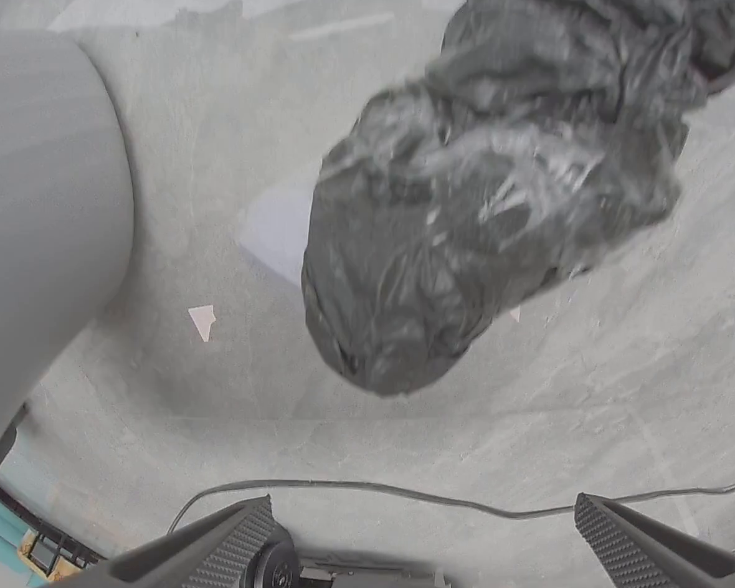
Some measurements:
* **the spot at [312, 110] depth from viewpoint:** 126mm
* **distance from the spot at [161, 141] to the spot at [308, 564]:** 539mm
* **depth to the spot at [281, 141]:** 135mm
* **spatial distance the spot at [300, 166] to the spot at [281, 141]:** 14mm
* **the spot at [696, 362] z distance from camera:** 144mm
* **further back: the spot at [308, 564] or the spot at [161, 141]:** The spot at [308, 564]
